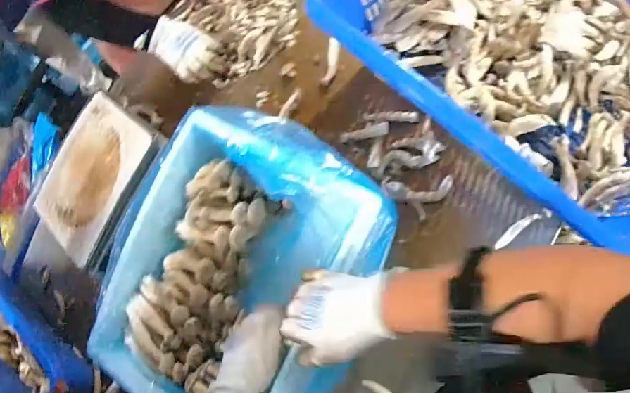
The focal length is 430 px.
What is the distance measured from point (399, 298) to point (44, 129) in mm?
1708

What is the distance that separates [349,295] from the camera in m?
0.381

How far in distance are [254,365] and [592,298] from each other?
0.363 m

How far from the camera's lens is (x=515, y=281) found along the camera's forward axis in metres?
0.295

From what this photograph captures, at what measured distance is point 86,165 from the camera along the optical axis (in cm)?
66.7

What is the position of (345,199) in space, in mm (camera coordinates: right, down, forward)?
(35, 3, 505)

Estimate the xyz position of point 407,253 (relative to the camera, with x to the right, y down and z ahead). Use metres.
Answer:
(0.136, 0.084, 0.627)

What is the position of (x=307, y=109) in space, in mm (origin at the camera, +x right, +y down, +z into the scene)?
(-17, -147, 727)

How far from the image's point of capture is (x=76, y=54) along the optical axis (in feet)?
5.478

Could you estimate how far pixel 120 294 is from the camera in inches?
22.79

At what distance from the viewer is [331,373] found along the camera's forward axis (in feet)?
1.656

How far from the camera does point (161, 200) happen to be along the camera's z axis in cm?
58.8

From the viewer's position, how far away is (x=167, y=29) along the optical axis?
70.7 centimetres

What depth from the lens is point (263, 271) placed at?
2.073 feet
